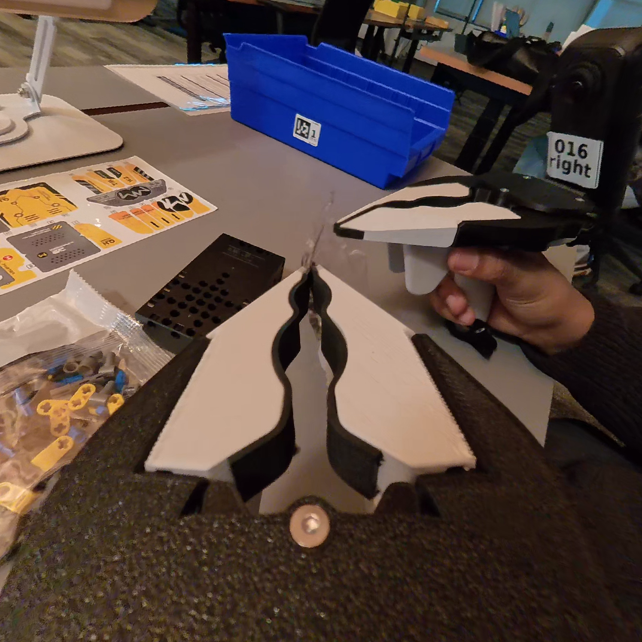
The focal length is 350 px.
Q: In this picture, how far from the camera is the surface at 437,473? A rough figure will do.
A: 0.07 m
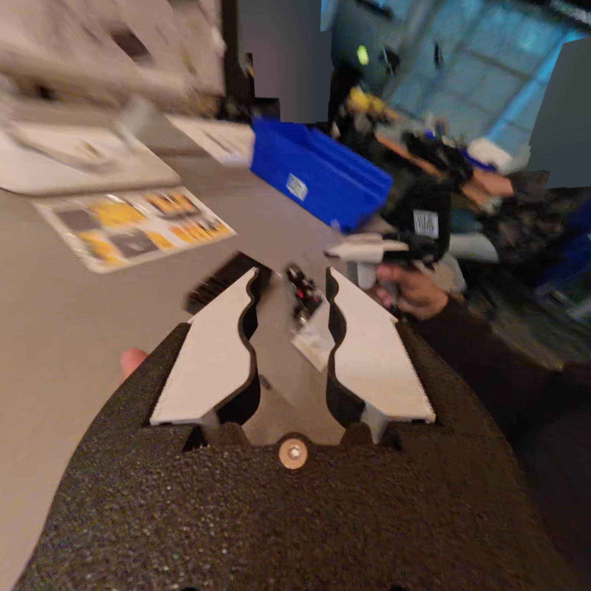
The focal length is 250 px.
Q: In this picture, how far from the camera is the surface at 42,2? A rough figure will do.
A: 0.22 m
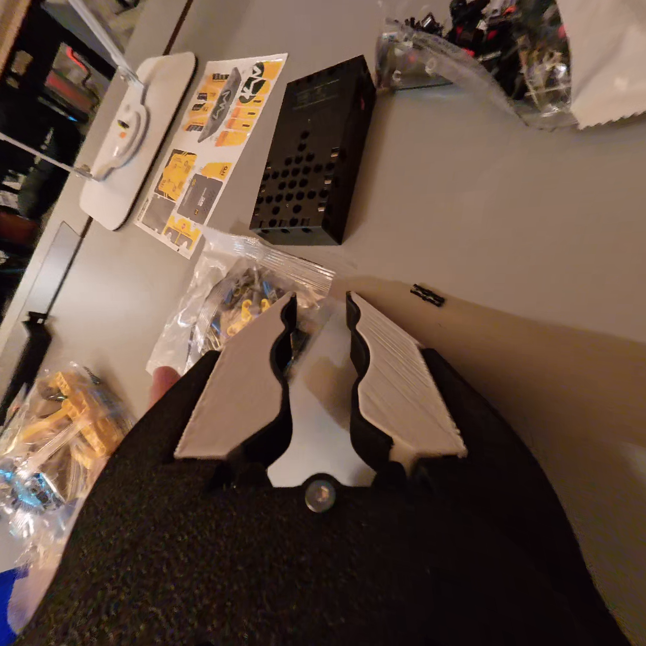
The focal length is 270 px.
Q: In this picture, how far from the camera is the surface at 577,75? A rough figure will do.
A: 0.11 m
